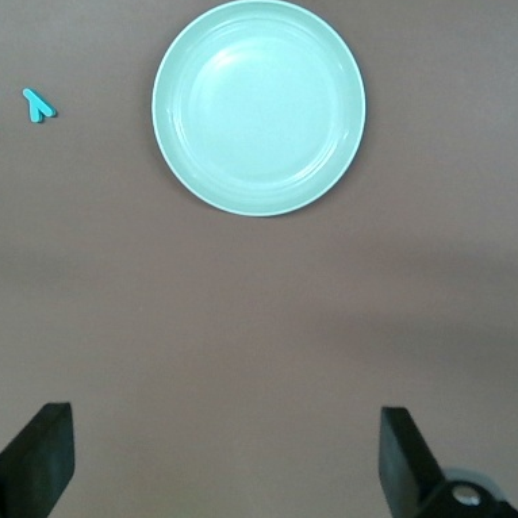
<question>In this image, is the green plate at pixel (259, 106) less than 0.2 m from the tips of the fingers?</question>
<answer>No.</answer>
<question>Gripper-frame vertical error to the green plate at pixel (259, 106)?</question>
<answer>Up 0.137 m.</answer>
